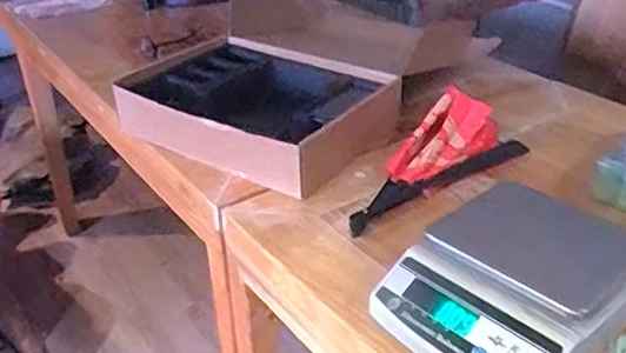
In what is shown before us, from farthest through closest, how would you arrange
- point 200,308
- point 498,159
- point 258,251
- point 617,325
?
point 200,308 → point 498,159 → point 258,251 → point 617,325

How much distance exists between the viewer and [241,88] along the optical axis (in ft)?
3.709

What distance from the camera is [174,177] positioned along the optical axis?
977 mm

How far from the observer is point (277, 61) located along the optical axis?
3.744ft

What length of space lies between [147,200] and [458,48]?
127.9 centimetres

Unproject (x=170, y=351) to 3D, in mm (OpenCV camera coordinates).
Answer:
(-358, 438, 1651)

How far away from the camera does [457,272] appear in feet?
2.166

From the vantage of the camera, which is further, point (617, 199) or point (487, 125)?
point (487, 125)

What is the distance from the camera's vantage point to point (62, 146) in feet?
7.002

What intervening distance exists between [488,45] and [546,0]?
34.04 inches

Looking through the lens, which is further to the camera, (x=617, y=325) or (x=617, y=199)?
(x=617, y=199)

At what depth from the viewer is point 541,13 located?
195.5 centimetres

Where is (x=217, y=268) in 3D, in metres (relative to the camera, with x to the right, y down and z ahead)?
(-0.139, 0.134, 0.958)

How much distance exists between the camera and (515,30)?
196.8 centimetres

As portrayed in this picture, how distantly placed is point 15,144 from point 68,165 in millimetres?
185

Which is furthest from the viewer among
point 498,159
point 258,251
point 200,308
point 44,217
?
point 44,217

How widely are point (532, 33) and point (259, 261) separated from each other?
1.466m

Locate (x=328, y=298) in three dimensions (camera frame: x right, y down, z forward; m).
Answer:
(0.018, 0.136, 0.735)

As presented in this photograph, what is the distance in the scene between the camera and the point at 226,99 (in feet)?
3.668

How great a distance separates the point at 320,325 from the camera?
2.359 feet

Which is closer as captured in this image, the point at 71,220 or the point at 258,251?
the point at 258,251

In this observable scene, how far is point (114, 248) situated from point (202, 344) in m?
0.567
